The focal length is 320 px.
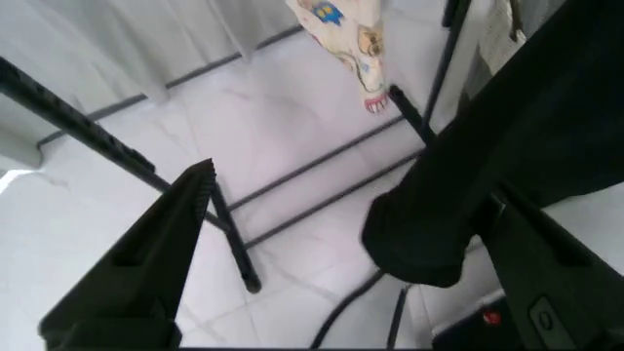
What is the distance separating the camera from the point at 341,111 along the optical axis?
114.1 cm

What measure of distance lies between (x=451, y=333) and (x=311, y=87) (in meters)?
0.916

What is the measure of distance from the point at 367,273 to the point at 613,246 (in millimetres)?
672

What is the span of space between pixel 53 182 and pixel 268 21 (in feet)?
3.349

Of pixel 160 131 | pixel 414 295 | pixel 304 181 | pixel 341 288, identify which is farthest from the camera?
pixel 160 131

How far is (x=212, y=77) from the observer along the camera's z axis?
1275mm

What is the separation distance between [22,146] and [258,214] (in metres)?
0.949

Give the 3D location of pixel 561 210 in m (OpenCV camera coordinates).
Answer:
(0.726, 0.093, 0.900)

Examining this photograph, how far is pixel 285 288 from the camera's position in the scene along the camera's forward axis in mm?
928

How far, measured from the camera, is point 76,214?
1.108 meters

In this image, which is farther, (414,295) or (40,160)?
(40,160)

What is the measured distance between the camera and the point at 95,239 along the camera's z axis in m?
1.063

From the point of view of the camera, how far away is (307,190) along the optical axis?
1038 mm

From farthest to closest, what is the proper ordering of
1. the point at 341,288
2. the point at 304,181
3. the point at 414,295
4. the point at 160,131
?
the point at 160,131
the point at 304,181
the point at 341,288
the point at 414,295

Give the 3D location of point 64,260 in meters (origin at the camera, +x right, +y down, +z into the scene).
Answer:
(-0.820, 0.278, 1.046)

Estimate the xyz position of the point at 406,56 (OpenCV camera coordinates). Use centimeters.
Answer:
(37.0, -46.8, 120.3)

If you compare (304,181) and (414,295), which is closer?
(414,295)

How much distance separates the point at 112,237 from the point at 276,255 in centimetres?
57.2

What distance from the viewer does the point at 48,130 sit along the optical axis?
1209mm

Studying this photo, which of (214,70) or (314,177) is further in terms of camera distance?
(214,70)

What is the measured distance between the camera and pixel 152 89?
1200mm

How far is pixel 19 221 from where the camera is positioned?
1.119 meters

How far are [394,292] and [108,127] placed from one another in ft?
3.989
